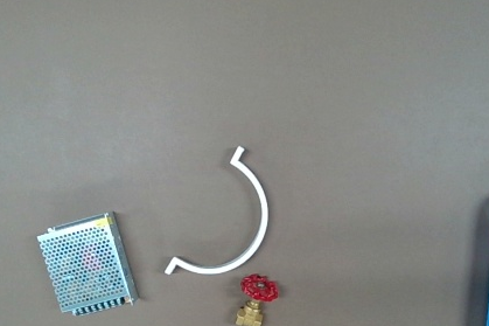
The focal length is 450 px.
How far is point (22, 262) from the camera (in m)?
0.647
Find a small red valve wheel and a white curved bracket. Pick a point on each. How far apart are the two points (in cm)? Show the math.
Small red valve wheel: pixel (257, 285), depth ~ 61.0 cm
White curved bracket: pixel (176, 262), depth ~ 61.6 cm
Offset in the image plane ~ 11.3 cm
Depth offset = 61.6 - 61.0 = 0.6 cm
Straight-line distance = sqrt(offset in the image plane**2 + depth offset**2) = sqrt(11.3**2 + 0.6**2) = 11.3 cm
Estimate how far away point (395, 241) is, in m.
0.628
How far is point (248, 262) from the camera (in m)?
0.636
